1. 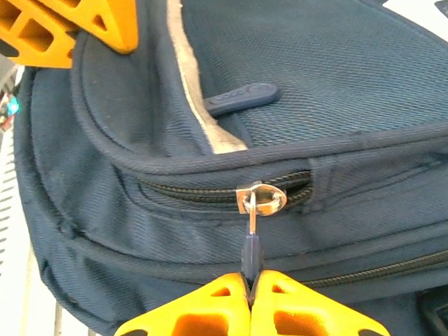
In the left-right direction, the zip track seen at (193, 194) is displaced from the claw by two centimetres to the left.
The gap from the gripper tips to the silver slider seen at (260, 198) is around three centimetres.
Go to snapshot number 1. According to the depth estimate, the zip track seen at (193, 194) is eleven centimetres from the camera.
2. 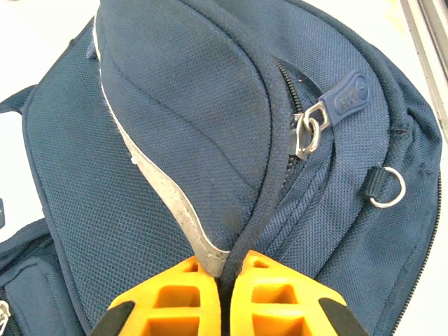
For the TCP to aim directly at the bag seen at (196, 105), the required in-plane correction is one centimetre to the left and five centimetres up.
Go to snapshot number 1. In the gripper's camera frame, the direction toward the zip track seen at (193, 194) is up.
